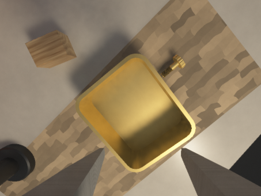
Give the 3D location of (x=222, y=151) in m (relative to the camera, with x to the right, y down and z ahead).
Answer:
(0.217, 0.127, 0.317)

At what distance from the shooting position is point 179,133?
0.27 metres

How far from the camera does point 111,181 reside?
1.143ft

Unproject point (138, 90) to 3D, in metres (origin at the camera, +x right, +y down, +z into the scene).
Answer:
(0.018, -0.015, 0.304)

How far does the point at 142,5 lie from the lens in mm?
281

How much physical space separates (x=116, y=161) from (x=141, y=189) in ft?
0.33

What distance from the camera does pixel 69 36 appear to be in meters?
0.30

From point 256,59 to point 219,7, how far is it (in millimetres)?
129

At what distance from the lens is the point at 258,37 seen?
0.899 ft

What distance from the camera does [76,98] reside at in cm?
32.0

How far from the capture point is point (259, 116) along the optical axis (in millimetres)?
298

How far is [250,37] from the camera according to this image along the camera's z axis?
0.28 meters

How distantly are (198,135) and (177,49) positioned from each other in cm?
20.0

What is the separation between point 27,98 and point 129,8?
29.5 cm

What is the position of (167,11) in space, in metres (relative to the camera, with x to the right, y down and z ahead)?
(0.073, -0.169, 0.278)

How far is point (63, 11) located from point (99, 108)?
0.21 meters

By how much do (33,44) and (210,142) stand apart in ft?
1.37

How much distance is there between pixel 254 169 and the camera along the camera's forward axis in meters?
1.21
